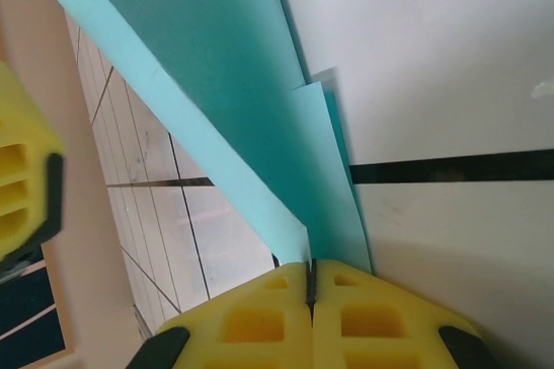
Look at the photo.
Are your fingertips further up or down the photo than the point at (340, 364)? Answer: up
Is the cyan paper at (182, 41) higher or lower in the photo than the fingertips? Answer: higher
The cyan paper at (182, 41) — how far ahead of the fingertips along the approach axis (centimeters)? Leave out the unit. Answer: 2.4
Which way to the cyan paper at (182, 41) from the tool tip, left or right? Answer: left
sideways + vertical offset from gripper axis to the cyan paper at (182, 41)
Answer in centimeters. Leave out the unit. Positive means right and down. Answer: (-3.0, -5.1)
